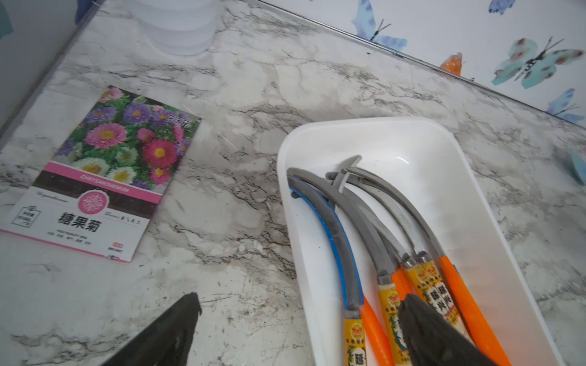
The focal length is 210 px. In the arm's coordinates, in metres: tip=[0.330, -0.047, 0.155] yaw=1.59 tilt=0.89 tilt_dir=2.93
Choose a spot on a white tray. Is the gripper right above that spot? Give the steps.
White tray: pixel (410, 150)
Spot straight below the gripper: (260, 287)
Gap right in the image ≈ 0.216 m
Gap up in the image ≈ 0.177 m
Image right, in the arm's axes = (cos(yaw), sin(yaw)) = (cos(1.59), sin(1.59)) = (-0.019, 1.000)
Image up, in the arm's axes = (-sin(yaw), cos(yaw)) = (-1.000, -0.019)
Move = gap right · image right + gap up · image up = 0.216 · (-0.019, 1.000) + 0.177 · (-1.000, -0.019) = (-0.181, 0.213) m
Goal = tip + move = (0.330, -0.047) + (-0.181, 0.213) = (0.149, 0.166) m
Length of the move = √((-0.181)² + 0.213²) = 0.280 m
Lined up (within 0.02 m)? 0.280 ≥ 0.02, so no
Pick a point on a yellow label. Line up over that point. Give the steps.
Yellow label: pixel (387, 290)
Spot straight below the gripper: (260, 287)
Gap right in the image ≈ 0.138 m
Gap up in the image ≈ -0.004 m
Image right, in the arm's axes = (cos(yaw), sin(yaw)) = (cos(1.59), sin(1.59)) = (-0.019, 1.000)
Image up, in the arm's axes = (-sin(yaw), cos(yaw)) = (-1.000, -0.019)
Move = gap right · image right + gap up · image up = 0.138 · (-0.019, 1.000) + (-0.004) · (-1.000, -0.019) = (0.001, 0.138) m
Goal = tip + move = (0.330, -0.047) + (0.001, 0.138) = (0.331, 0.091) m
Length of the move = √(0.001² + 0.138²) = 0.138 m
Lined up already (within 0.02 m)? 0.138 ≥ 0.02, so no
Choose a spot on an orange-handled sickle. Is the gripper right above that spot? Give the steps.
Orange-handled sickle: pixel (483, 336)
Spot straight below the gripper: (260, 287)
Gap right in the image ≈ 0.245 m
Gap up in the image ≈ -0.049 m
Image right, in the arm's axes = (cos(yaw), sin(yaw)) = (cos(1.59), sin(1.59)) = (-0.019, 1.000)
Image up, in the arm's axes = (-sin(yaw), cos(yaw)) = (-1.000, -0.019)
Move = gap right · image right + gap up · image up = 0.245 · (-0.019, 1.000) + (-0.049) · (-1.000, -0.019) = (0.044, 0.246) m
Goal = tip + move = (0.330, -0.047) + (0.044, 0.246) = (0.374, 0.199) m
Length of the move = √(0.044² + 0.246²) = 0.250 m
Lined up (within 0.02 m)? 0.250 ≥ 0.02, so no
